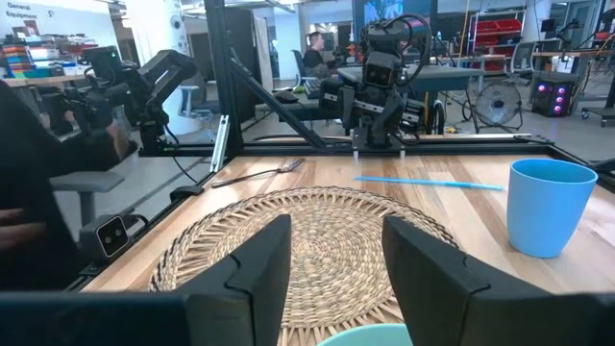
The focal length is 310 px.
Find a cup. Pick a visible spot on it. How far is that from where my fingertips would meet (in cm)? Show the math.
Where the fingertips would meet: at (340, 227), depth ≈ 10.9 cm
Cup: at (552, 184), depth ≈ 32.4 cm
Forward = object depth − fingertip depth = 32.4 − 10.9 = 21.5 cm
Right of the fingertips ≈ 24.3 cm
Down from the fingertips ≈ -0.8 cm
Total distance = √(forward² + right² + down²) = √(21.5² + 24.3² + (-0.8)²) = 32.5 cm
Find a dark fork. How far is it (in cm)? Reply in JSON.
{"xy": [284, 169], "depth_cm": 71.1}
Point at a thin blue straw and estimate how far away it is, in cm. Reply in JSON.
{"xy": [454, 184], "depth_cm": 58.1}
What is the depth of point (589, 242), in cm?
39.0
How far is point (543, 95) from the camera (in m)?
4.236
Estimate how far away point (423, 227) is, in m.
0.438
